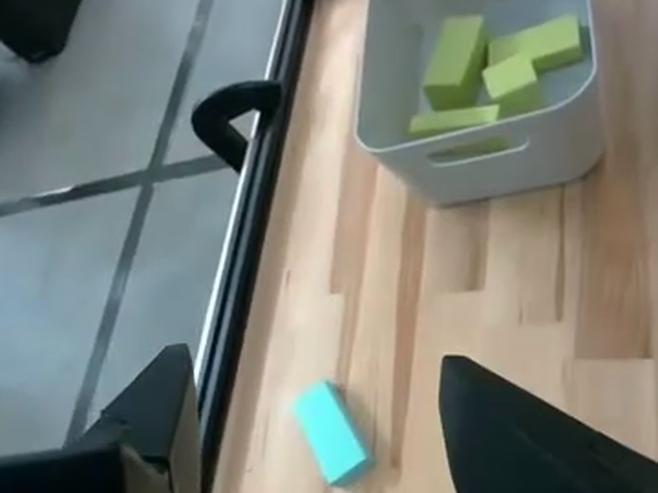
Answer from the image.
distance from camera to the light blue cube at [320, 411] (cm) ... 37.4
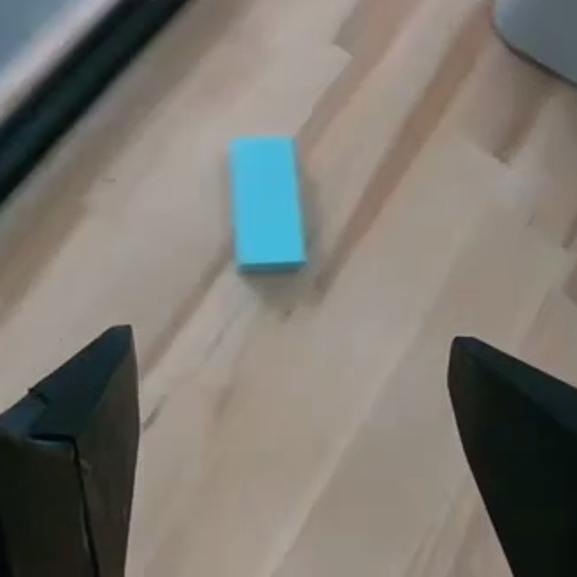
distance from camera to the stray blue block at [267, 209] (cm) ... 25.0
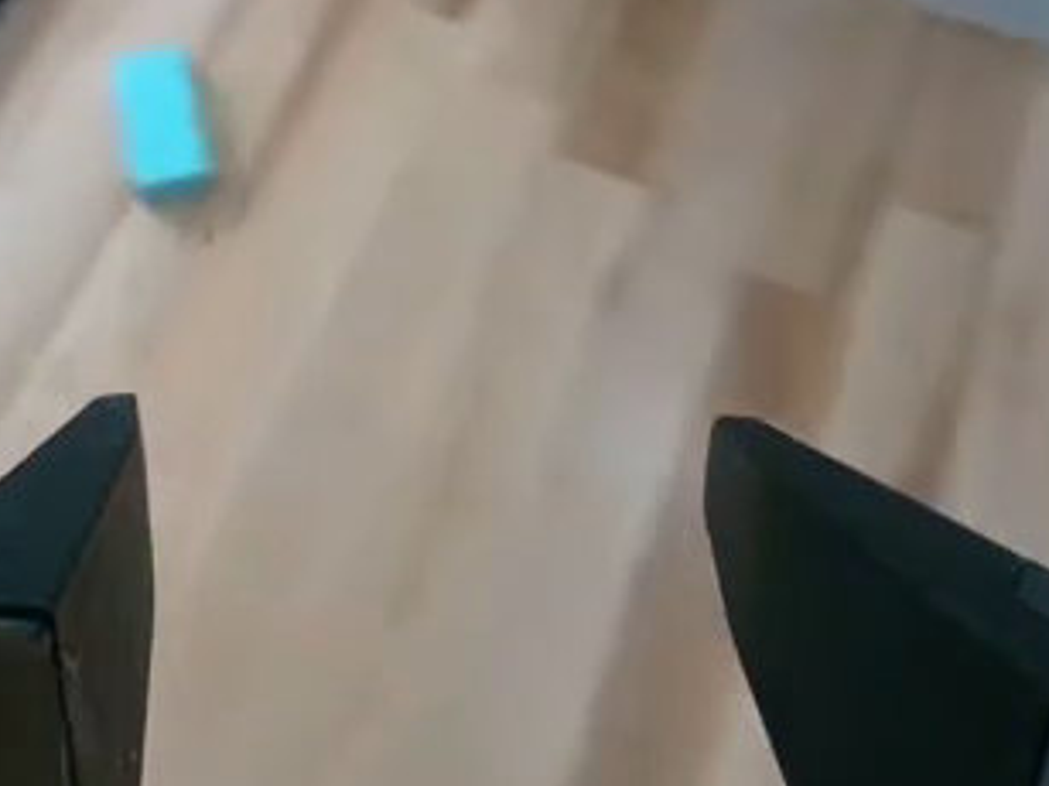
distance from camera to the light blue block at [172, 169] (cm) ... 41.3
